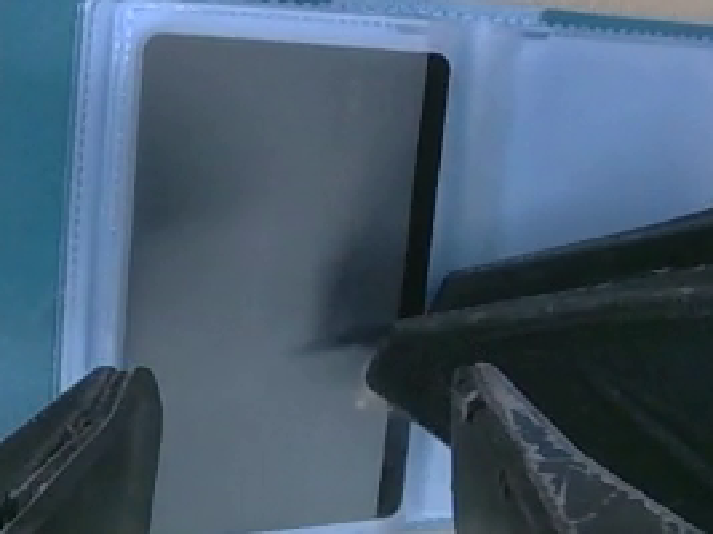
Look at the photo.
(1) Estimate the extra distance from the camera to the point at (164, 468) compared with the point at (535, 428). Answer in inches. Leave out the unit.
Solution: 3.5
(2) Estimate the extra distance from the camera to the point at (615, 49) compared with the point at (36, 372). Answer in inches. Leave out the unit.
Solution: 1.3
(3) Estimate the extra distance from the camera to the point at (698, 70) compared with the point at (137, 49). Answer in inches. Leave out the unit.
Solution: 1.9
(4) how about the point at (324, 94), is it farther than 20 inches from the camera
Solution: no
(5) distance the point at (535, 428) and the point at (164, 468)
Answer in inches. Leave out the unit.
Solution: 4.1
